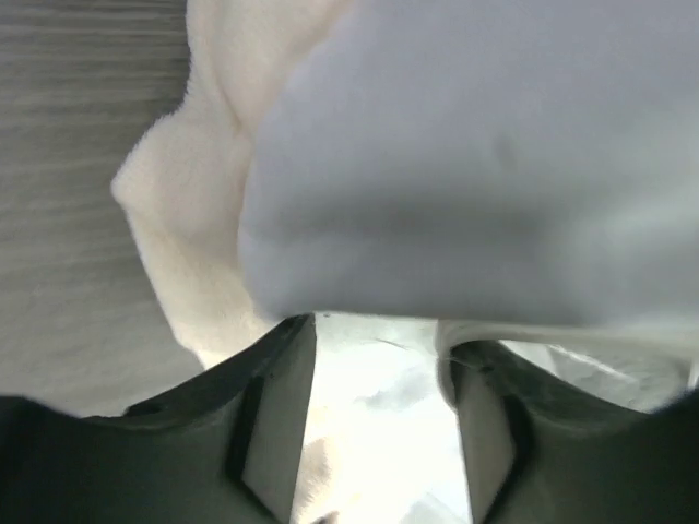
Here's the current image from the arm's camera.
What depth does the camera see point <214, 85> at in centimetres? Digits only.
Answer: 14.8
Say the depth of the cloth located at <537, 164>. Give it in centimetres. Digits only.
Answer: 15.5
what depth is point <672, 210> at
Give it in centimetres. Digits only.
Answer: 16.5
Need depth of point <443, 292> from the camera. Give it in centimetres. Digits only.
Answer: 16.3
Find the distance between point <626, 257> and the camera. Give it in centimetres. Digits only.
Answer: 16.8
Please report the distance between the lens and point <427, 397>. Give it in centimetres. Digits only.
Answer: 19.9
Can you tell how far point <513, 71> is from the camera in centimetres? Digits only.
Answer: 14.9
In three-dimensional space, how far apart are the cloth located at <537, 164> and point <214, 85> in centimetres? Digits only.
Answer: 10.7
